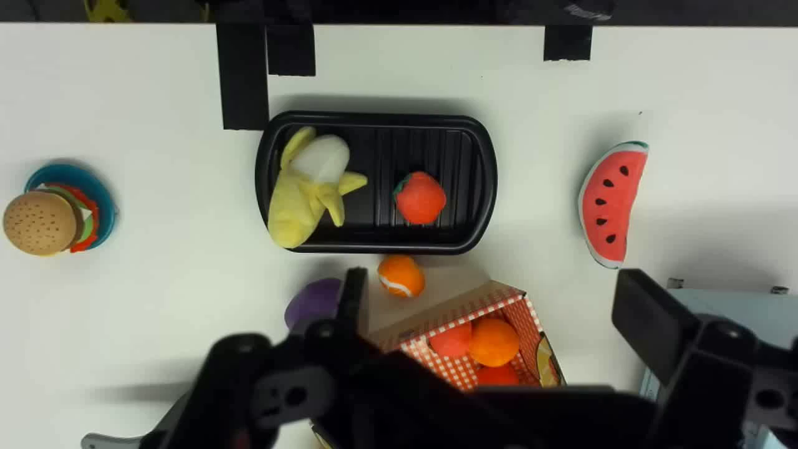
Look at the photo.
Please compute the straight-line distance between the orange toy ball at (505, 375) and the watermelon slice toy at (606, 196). 23.4 cm
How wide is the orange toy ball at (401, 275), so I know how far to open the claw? 5.0 cm
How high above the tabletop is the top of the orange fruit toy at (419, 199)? 4.9 cm
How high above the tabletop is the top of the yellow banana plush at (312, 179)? 8.5 cm
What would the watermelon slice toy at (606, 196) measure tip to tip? 12.4 cm
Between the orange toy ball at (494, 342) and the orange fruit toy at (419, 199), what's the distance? 18.7 cm
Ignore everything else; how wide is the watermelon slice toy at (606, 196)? 5.4 cm
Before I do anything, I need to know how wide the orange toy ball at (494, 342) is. 5.4 cm
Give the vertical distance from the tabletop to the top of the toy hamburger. 6.9 cm
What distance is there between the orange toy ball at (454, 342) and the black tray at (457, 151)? 21.1 cm
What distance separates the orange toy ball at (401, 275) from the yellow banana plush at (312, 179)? 13.9 cm
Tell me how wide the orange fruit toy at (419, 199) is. 4.9 cm
